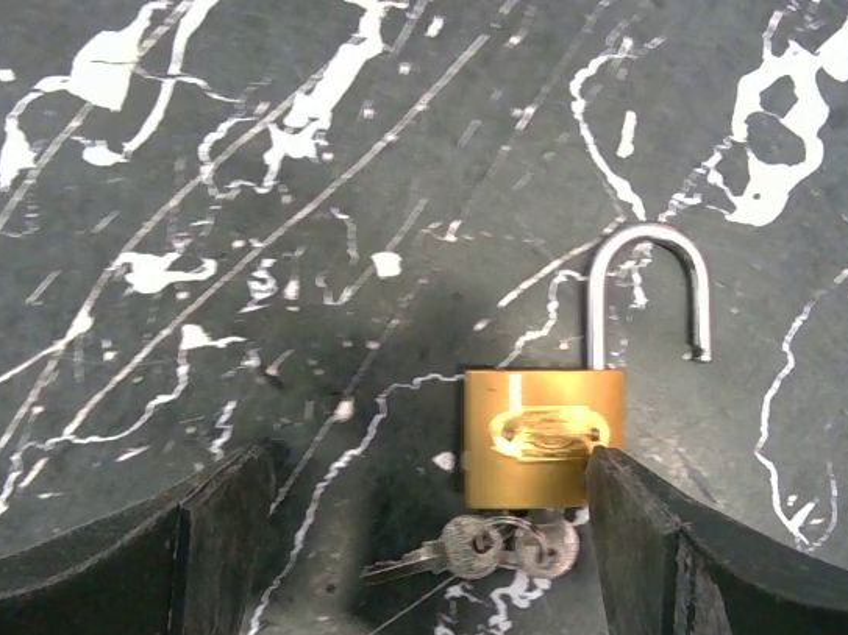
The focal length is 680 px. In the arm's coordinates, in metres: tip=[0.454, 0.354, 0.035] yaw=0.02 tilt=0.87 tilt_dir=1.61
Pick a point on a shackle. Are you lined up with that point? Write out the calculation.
Shackle: pixel (664, 234)
Where the gripper would land if lowered straight down: (427, 454)
Offset right in the picture ≈ 0.056 m
Offset up in the picture ≈ 0.052 m
Picture right, in the arm's axes = (cos(yaw), sin(yaw)) = (cos(0.02), sin(0.02)) = (1.000, 0.020)
Picture up, in the arm's axes = (-sin(yaw), cos(yaw)) = (-0.020, 1.000)
Move = offset right × picture right + offset up × picture up = 0.056 × (1.000, 0.020) + 0.052 × (-0.020, 1.000) = (0.055, 0.053) m
Target = tip + move = (0.454, 0.354) + (0.055, 0.053) = (0.509, 0.407) m
Distance to move = √(0.055² + 0.053²) = 0.076 m
Lined up (within 0.02 m)? 0.076 ≥ 0.02, so no
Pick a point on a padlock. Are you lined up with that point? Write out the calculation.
Padlock: pixel (544, 414)
Where the gripper would land if lowered straight down: (427, 454)
Offset right in the picture ≈ 0.026 m
Offset up in the picture ≈ 0.010 m
Picture right, in the arm's axes = (cos(yaw), sin(yaw)) = (cos(0.02), sin(0.02)) = (1.000, 0.020)
Picture up, in the arm's axes = (-sin(yaw), cos(yaw)) = (-0.020, 1.000)
Move = offset right × picture right + offset up × picture up = 0.026 × (1.000, 0.020) + 0.010 × (-0.020, 1.000) = (0.026, 0.011) m
Target = tip + move = (0.454, 0.354) + (0.026, 0.011) = (0.480, 0.365) m
Distance to move = √(0.026² + 0.011²) = 0.028 m
Lined up (within 0.02 m)? 0.028 ≥ 0.02, so no
